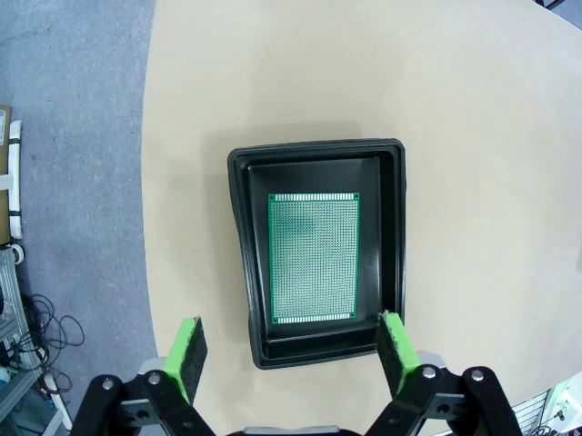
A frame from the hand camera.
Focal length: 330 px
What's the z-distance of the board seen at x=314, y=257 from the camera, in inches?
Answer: 11.2 inches
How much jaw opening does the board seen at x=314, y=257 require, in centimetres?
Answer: 7.9 centimetres
